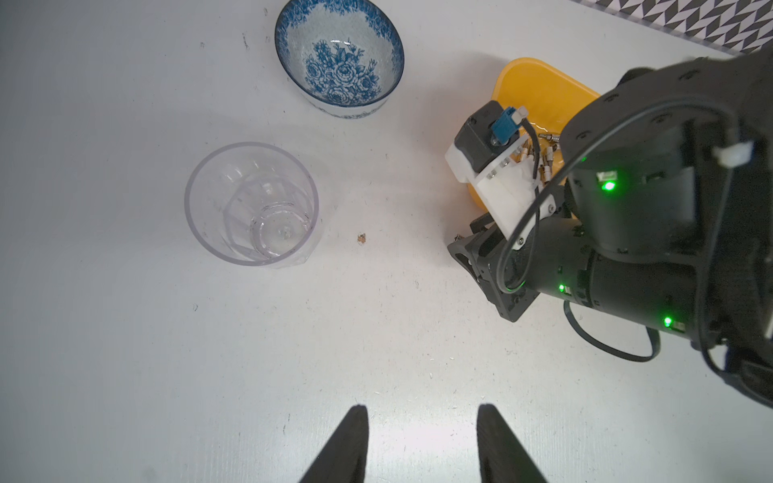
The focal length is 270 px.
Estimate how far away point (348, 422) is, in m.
0.081
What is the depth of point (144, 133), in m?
0.258
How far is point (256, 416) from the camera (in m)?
0.246
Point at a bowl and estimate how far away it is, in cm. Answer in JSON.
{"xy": [339, 54], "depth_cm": 29.8}
